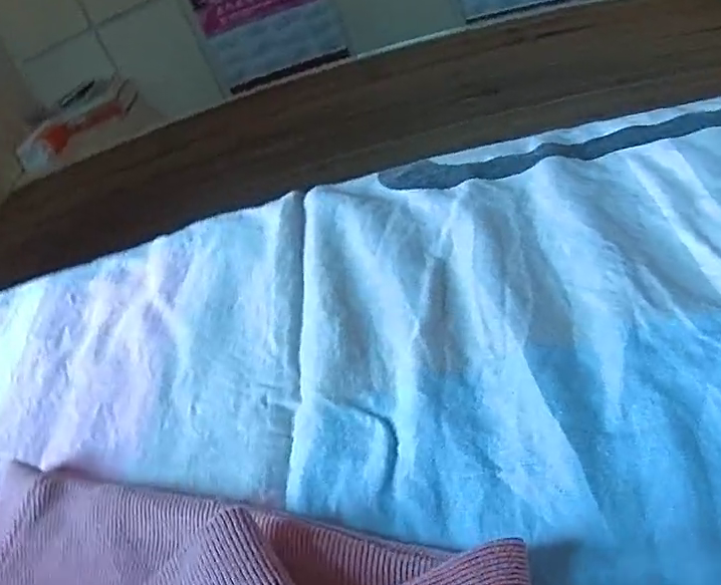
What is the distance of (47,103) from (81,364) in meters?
2.234

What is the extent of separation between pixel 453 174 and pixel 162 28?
2105 mm

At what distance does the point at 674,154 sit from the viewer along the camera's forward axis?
12.02 inches

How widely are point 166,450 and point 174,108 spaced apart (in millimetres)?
2243

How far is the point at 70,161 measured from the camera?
6.646ft

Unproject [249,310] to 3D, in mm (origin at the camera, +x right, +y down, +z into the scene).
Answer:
(-46, 7, 310)

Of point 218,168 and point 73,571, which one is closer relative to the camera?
point 73,571

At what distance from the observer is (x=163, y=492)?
0.236 metres

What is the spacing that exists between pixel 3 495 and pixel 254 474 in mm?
102

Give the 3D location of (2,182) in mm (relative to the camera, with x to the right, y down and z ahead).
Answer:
(-1005, -349, 1961)

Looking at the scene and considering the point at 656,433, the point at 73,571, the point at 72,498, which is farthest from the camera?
the point at 72,498

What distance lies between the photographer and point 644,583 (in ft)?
0.531

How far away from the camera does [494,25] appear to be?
1.732 m

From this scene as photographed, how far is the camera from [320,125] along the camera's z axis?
1.516 metres

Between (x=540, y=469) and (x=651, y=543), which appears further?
(x=540, y=469)

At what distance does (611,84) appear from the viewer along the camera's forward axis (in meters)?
1.258

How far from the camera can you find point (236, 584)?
18.6cm

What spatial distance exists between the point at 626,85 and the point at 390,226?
1.083 meters

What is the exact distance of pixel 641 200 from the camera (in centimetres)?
28.5

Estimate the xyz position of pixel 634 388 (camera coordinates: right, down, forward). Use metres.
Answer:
(0.081, 0.026, 0.211)

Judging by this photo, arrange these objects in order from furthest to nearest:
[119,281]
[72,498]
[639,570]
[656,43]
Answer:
[656,43]
[119,281]
[72,498]
[639,570]

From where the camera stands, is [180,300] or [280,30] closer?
[180,300]

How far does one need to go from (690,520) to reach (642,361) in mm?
59
